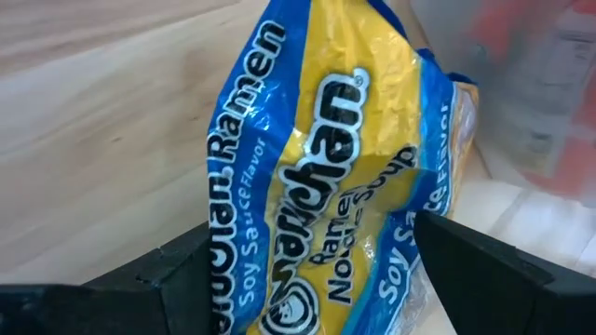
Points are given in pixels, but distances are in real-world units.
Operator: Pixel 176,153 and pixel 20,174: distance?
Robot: 39mm.
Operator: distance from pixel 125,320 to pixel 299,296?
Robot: 49mm.
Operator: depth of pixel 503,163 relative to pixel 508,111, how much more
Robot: 32mm.
